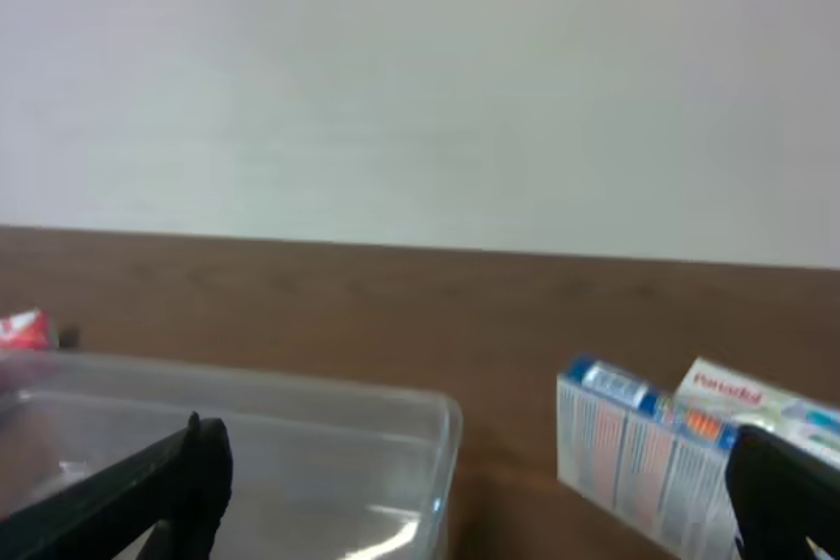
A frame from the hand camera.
Along the gripper's pointing direction, the container at (x=346, y=445) lies ahead of the fingertips by 17.0cm.
Taken left-right from the claw, the container at (x=346, y=445) is located 8.3cm left.
